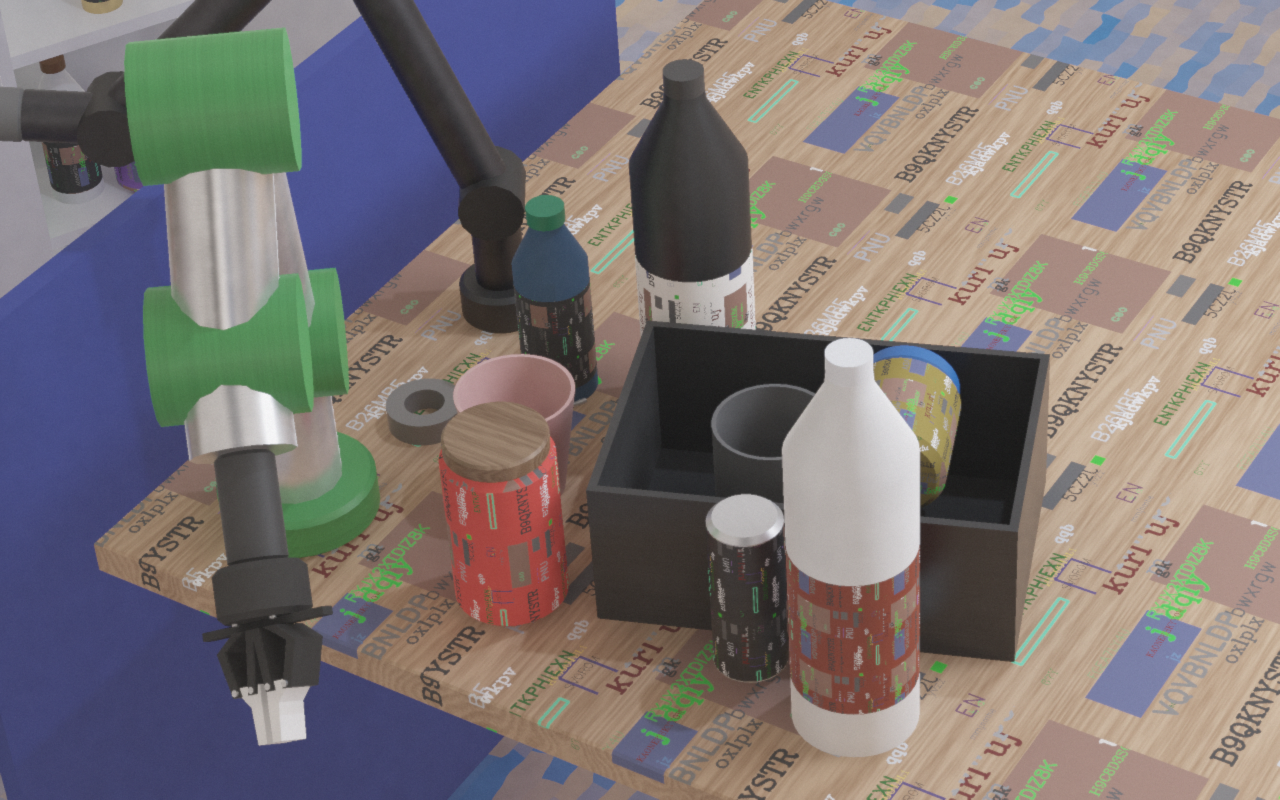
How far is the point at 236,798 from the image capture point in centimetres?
281.0

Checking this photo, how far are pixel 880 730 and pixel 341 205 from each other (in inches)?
34.46

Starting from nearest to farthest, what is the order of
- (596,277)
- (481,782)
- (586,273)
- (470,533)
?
(470,533) < (586,273) < (596,277) < (481,782)

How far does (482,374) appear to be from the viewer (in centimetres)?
225.3

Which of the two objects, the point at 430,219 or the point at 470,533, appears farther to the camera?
the point at 430,219

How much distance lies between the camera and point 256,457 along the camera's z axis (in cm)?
195.0

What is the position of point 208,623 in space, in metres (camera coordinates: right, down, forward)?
(-0.387, 0.200, 2.683)

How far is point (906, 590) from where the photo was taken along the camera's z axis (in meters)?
1.957

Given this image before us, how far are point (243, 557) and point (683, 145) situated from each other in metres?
0.459

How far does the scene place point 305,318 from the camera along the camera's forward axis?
200.6 centimetres

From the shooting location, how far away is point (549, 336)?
7.579 ft

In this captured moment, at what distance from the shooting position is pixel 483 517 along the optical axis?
208.4cm

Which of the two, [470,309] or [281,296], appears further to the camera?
[470,309]

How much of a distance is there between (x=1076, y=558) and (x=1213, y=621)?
11.5 cm

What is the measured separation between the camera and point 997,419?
2212mm

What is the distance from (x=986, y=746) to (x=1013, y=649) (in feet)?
0.285

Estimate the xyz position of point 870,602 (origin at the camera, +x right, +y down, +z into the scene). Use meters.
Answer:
(0.150, 0.131, 1.944)
